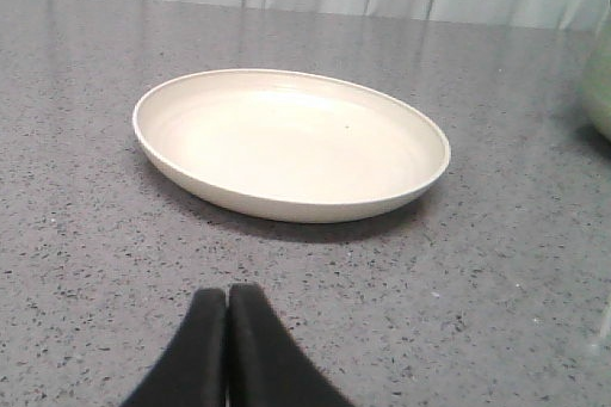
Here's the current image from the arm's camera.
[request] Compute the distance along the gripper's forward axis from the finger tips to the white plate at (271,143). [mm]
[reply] 276 millimeters
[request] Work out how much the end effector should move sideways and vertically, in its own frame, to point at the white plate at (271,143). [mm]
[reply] 37 millimeters right; 53 millimeters down
